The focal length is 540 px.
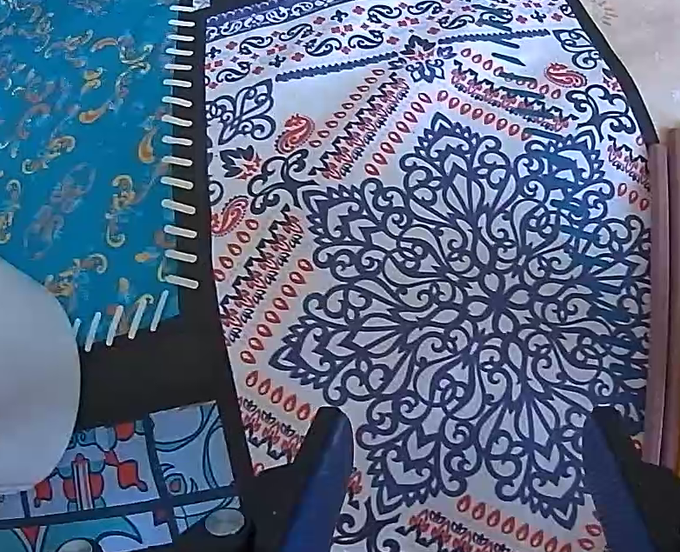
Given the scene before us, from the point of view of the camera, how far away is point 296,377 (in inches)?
6.59

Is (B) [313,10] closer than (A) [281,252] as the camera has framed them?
No

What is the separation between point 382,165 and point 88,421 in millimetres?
140

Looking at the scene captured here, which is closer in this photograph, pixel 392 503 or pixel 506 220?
pixel 392 503

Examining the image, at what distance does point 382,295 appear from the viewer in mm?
172

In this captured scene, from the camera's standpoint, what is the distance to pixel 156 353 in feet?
0.577

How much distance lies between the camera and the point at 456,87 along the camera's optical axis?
19.5 centimetres

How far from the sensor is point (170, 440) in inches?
6.52

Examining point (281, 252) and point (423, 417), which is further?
point (281, 252)

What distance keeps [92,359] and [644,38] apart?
0.260 metres

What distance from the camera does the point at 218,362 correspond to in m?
0.172

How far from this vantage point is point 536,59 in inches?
7.73

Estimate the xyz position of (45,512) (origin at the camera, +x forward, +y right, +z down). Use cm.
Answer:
(16.3, -11.5, 8.4)

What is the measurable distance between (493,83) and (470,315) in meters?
0.096

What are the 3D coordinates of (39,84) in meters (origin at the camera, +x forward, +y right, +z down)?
(0.231, -0.160, -0.094)

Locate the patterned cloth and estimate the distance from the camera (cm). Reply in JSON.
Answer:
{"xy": [60, 74], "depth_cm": 23.0}

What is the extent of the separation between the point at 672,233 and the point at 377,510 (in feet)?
0.451

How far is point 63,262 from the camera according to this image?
7.62 inches
